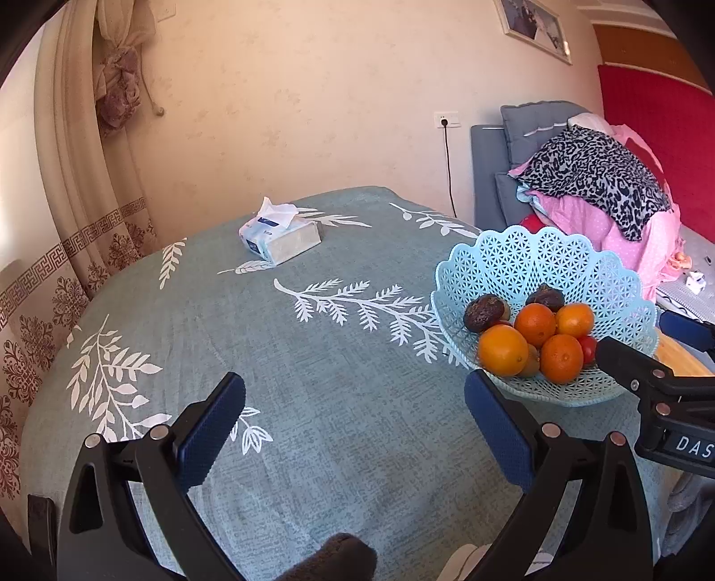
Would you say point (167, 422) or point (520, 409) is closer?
point (520, 409)

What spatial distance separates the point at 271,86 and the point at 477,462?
4.291 ft

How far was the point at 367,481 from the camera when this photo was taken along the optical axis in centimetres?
14.7

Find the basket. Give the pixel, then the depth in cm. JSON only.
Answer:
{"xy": [536, 264], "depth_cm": 25.8}

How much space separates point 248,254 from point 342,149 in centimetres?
90.5

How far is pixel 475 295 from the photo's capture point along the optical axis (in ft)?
0.850

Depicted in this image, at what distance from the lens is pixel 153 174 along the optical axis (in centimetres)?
85.7

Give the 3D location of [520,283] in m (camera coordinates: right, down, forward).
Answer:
(0.182, -0.013, 0.262)

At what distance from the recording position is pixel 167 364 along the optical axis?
10.32 inches

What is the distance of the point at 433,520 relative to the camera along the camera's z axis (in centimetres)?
11.5

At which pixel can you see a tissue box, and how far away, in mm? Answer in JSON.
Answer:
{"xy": [280, 235], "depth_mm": 393}

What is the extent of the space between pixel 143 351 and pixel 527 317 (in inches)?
17.17

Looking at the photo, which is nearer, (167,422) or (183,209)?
(167,422)

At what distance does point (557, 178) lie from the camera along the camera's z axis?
1.039m

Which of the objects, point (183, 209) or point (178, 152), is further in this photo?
point (183, 209)

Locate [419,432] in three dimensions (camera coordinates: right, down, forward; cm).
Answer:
(4.6, 9.6, 17.3)

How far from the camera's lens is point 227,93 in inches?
32.44

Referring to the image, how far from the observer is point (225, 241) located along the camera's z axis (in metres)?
0.508

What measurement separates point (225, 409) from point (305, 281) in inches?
10.94
